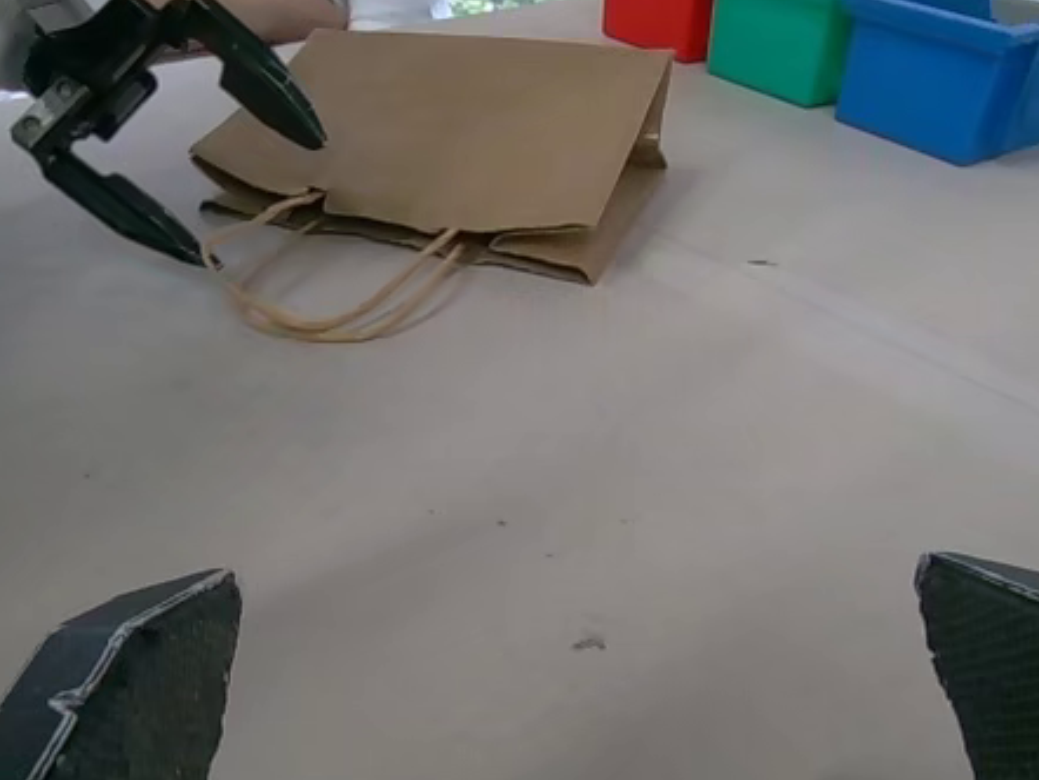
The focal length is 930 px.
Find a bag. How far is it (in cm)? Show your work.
Location: (511, 153)
Edges: (216, 182), (648, 193)
Span in pixels = sqrt((648 - 216)^2 + (193 - 182)^2) = 432 px
True span: about 20.6 cm
Depth = focal length * true span / span in pixels = 930 * 20.6 / 432 = 44.3 cm
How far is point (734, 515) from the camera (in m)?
0.27
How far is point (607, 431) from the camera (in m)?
0.31
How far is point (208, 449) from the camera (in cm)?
29.8
